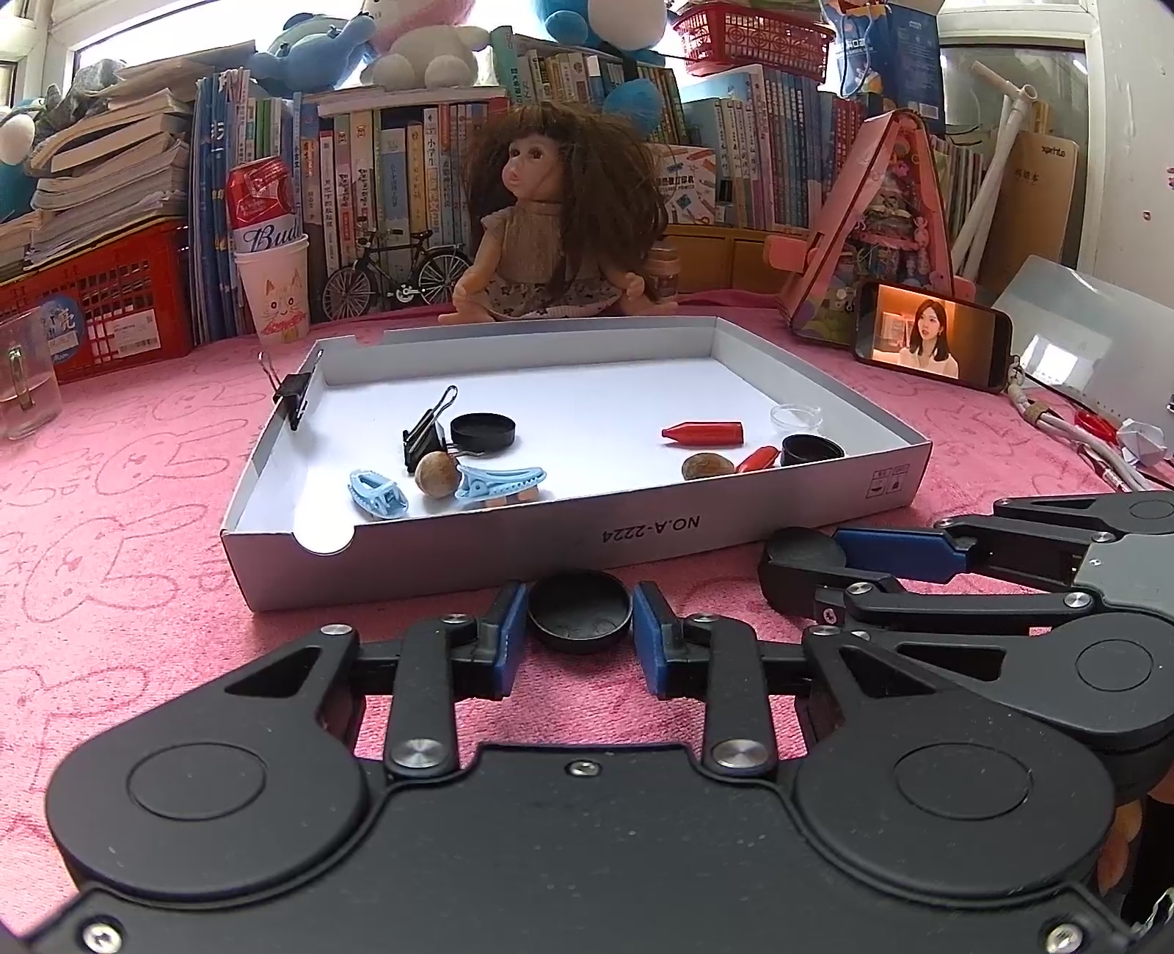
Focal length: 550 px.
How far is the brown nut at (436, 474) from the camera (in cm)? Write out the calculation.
Physical span ≈ 1.9 cm
Opposite edges: (429, 454), (444, 496)
Apparent span = √((444 - 429)² + (496 - 454)²) = 45 px
Depth = focal length × physical span / apparent span = 550 × 1.9 / 45 = 23.2 cm
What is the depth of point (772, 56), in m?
0.55
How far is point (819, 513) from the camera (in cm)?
21.7
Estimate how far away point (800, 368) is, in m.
0.32
